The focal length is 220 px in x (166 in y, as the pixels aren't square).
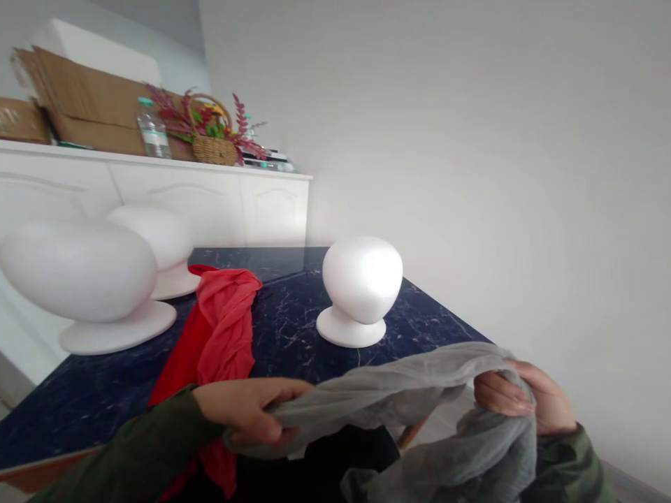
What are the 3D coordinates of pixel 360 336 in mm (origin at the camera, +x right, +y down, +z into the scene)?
(54, 238, 450)

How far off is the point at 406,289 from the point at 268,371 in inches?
19.96

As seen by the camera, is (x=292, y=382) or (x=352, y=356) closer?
(x=292, y=382)

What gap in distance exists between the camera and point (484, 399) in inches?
8.20

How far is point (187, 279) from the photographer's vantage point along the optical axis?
60.1 cm

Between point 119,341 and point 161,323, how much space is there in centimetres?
8.2

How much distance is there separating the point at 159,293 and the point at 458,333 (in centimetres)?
72.4

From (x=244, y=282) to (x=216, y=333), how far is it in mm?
222

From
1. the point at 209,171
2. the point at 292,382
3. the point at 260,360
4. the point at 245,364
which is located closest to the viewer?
the point at 292,382

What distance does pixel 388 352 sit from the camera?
0.437 meters

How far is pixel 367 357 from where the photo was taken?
421 mm

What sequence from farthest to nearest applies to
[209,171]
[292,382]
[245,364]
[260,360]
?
[209,171] → [260,360] → [245,364] → [292,382]

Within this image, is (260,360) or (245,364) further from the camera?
(260,360)

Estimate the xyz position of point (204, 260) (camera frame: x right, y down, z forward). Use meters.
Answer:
(-0.474, 0.043, 0.834)

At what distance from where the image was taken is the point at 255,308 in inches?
22.15

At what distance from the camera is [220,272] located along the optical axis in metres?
0.633

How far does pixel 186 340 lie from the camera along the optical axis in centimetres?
42.6

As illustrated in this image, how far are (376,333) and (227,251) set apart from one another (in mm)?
748

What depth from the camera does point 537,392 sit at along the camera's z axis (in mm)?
190

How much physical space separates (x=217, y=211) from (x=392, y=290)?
91.0cm

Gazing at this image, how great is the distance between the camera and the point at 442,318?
574mm

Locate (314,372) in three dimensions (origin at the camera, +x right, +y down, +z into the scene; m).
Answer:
(-0.037, 0.284, 0.380)
